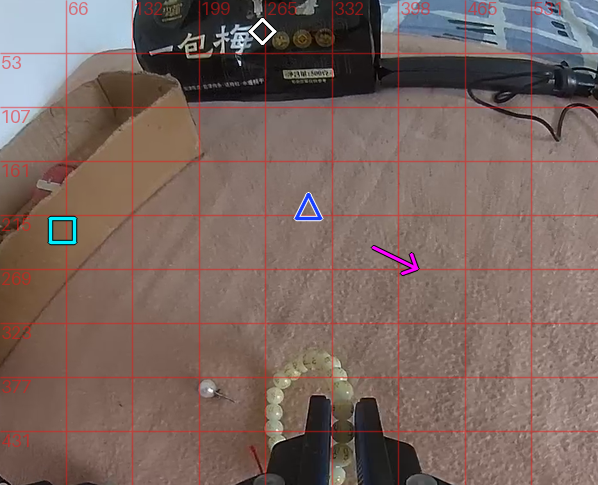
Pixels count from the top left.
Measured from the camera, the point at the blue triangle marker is 24 centimetres away.
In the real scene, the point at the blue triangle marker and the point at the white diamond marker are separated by 19 centimetres, point to point.
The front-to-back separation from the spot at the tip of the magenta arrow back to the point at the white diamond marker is 12 centimetres.
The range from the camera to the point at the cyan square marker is 22 centimetres.
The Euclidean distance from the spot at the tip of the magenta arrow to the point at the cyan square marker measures 21 centimetres.
